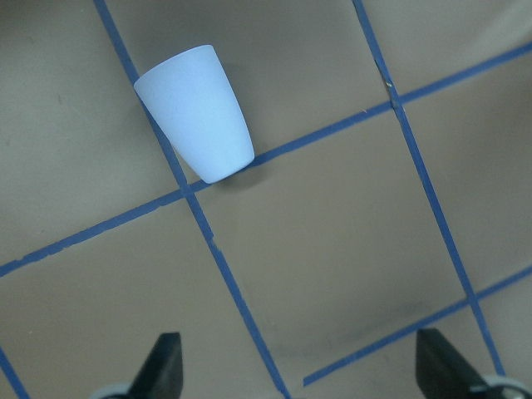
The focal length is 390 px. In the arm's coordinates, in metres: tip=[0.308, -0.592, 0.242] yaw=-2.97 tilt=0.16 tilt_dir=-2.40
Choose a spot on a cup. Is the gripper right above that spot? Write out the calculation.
Cup: at (185, 91)
Going straight down, the gripper lands at: (247, 249)
Error right in the image ≈ -0.054 m
Error up in the image ≈ 0.143 m
Image right, in the arm's axes = (cos(yaw), sin(yaw)) = (cos(-2.97), sin(-2.97)) = (-0.985, -0.171)
Image up, in the arm's axes = (-sin(yaw), cos(yaw)) = (0.171, -0.985)
Move = error right × image right + error up × image up = -0.054 × (-0.985, -0.171) + 0.143 × (0.171, -0.985) = (0.078, -0.132) m
Goal = tip + move = (0.308, -0.592) + (0.078, -0.132) = (0.386, -0.724) m
Length of the move = √(0.078² + (-0.132)²) = 0.153 m
Lined up (within 0.02 m)? 0.153 ≥ 0.02, so no
